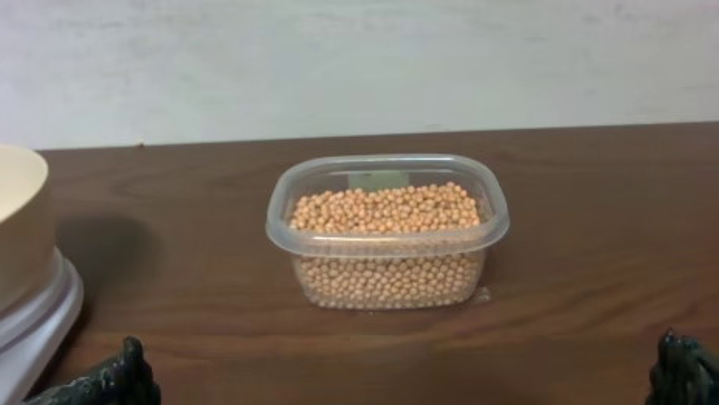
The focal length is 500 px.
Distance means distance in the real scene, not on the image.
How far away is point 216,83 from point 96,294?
0.284 m

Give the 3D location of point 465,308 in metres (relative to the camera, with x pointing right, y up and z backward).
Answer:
(0.074, -0.073, -0.344)

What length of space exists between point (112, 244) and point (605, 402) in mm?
393

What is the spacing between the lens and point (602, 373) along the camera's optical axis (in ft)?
0.941

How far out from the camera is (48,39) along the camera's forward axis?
55.3 cm

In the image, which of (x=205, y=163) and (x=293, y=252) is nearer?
(x=293, y=252)

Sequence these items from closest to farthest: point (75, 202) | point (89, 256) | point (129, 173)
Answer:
1. point (89, 256)
2. point (75, 202)
3. point (129, 173)

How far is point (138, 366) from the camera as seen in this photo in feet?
0.311

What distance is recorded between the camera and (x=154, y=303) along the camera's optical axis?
0.369 meters

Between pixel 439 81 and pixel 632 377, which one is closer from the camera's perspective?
pixel 632 377

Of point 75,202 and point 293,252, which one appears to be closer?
point 293,252

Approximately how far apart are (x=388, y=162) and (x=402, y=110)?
0.231m

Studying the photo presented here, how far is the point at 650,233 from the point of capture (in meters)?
0.409

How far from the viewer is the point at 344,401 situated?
11.18 inches

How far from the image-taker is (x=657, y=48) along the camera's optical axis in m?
0.569

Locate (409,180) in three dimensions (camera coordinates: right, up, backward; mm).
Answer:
(39, 16, -382)

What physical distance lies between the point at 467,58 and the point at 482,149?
0.107 meters

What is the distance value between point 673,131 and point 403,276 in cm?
46.5

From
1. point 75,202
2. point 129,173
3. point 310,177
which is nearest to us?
point 310,177

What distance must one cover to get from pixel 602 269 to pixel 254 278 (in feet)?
0.870

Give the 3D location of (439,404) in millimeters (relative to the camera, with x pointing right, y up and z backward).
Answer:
(45, -113, -277)

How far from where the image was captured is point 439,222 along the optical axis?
1.094 ft

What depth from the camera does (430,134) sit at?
61.1 cm
